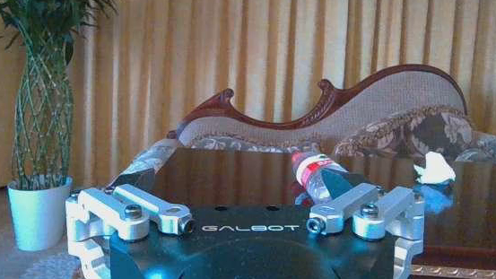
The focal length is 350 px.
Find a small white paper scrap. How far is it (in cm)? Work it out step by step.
Location: (438, 171)
Edges: (434, 152), (434, 183)
Apparent span = 183 - 152 = 31 px
Actual span ≈ 5.8 cm
Distance = focal length · actual span / apparent span = 350 · 5.8 / 31 = 65.5 cm
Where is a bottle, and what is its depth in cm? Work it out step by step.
Location: (308, 162)
Edges: (304, 187), (326, 156)
Apparent span = √((326 - 304)² + (187 - 156)²) = 38 px
Actual span ≈ 6.7 cm
Distance = focal length · actual span / apparent span = 350 · 6.7 / 38 = 61.7 cm
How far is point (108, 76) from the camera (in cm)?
260.8
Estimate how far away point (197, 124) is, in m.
2.01
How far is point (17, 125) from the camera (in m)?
1.92
